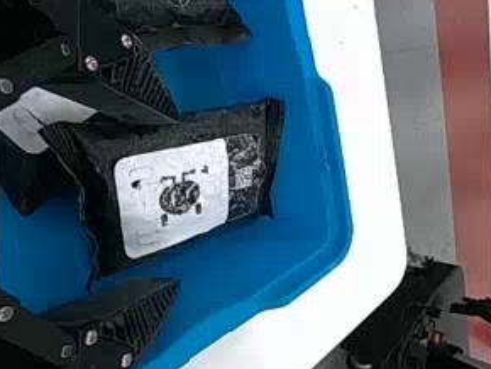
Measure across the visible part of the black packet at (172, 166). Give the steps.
True span ≈ 12.5 cm
Endpoints: (80, 200), (282, 127)
Span in pixels = √((282 − 80)² + (200 − 127)²) = 215 px
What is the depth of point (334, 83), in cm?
34.7
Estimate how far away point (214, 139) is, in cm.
20.9
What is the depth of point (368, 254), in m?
0.403
